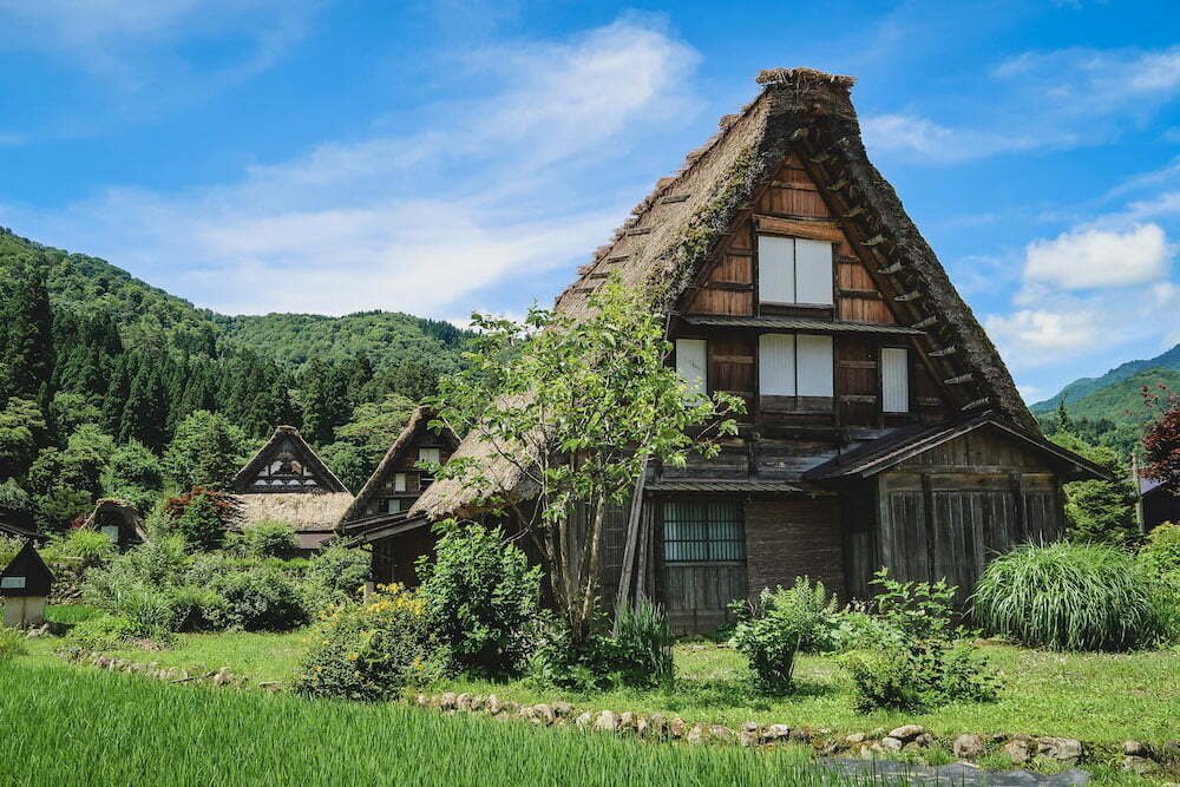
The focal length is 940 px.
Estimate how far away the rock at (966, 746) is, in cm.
648.8
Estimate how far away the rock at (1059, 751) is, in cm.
627.7
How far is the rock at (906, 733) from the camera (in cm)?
673.0
